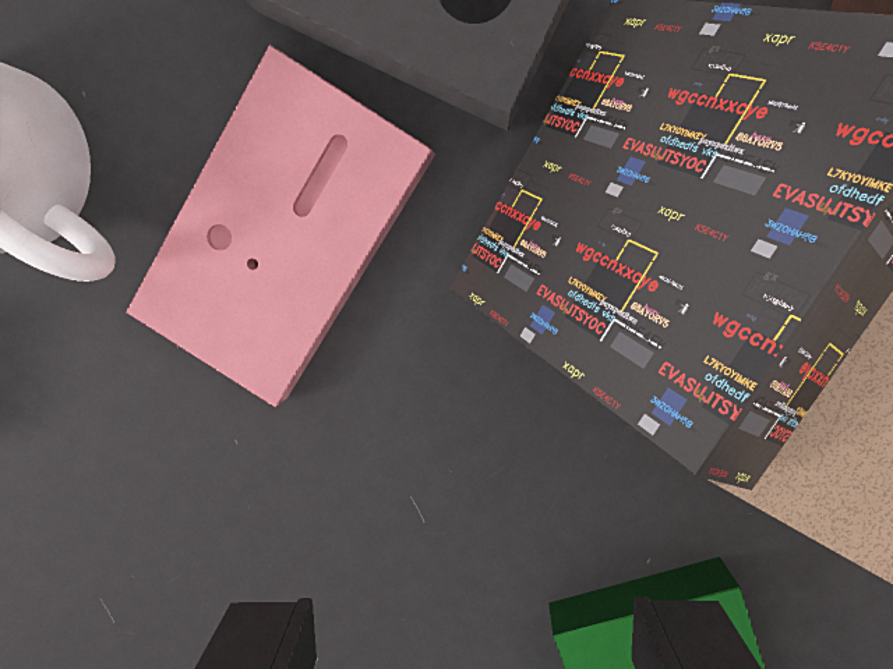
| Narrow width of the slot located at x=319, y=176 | 7 mm |
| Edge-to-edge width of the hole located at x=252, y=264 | 5 mm |
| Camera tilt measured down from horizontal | 80° |
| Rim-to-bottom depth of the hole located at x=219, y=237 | 3 mm |
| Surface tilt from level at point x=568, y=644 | 0° |
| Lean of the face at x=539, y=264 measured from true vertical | 41° |
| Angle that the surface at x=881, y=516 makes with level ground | 0° |
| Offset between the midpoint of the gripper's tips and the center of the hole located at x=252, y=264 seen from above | 106 mm |
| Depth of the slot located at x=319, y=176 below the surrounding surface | 4 mm |
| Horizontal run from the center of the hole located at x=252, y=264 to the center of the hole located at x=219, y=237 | 17 mm |
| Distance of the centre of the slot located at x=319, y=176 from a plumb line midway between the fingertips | 106 mm |
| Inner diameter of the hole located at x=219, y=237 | 10 mm |
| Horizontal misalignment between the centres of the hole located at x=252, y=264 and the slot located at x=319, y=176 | 44 mm |
